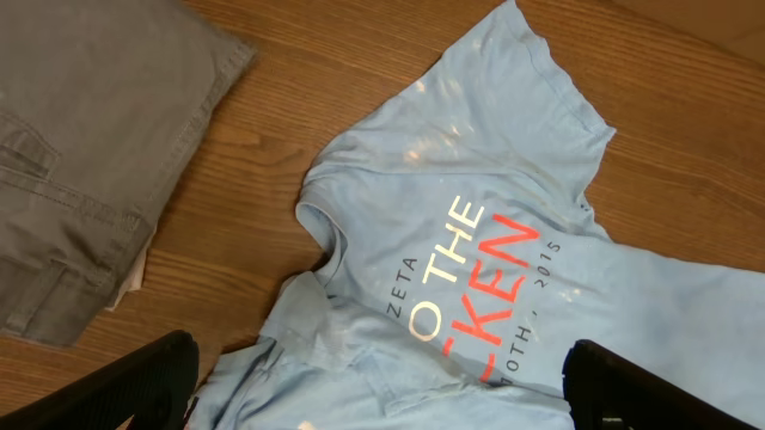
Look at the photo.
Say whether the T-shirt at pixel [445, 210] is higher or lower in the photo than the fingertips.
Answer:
The T-shirt at pixel [445, 210] is higher in the photo.
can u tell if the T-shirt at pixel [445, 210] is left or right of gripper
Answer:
Should be right.
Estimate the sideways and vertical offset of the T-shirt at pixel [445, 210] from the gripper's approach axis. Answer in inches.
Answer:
In the gripper's frame, pointing the fingers straight at the T-shirt at pixel [445, 210] calls for a shift of 2 inches right and 4 inches down.
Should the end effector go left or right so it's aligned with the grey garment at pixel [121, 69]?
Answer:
For the grey garment at pixel [121, 69], it's left.
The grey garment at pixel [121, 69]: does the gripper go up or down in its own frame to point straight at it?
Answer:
In the tool frame, pointing straight at the grey garment at pixel [121, 69] requires the gripper to move up.
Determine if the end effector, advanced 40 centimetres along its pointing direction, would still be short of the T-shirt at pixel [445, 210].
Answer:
no
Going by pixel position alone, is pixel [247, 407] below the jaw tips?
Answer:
Yes.
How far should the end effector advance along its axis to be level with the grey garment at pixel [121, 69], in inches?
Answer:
The grey garment at pixel [121, 69] is 8 inches ahead.
